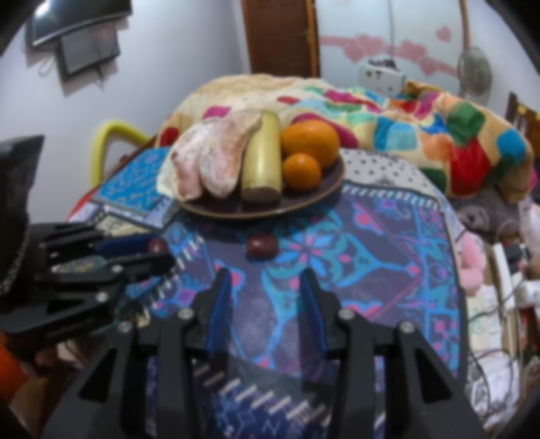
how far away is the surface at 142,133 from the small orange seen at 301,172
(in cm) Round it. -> 145
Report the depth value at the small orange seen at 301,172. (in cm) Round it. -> 18
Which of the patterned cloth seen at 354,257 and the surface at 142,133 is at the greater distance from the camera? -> surface at 142,133
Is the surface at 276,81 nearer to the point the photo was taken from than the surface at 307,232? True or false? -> False
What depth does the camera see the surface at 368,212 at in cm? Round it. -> 18
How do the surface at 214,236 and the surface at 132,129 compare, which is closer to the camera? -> surface at 214,236
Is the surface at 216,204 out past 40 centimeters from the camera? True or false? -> False
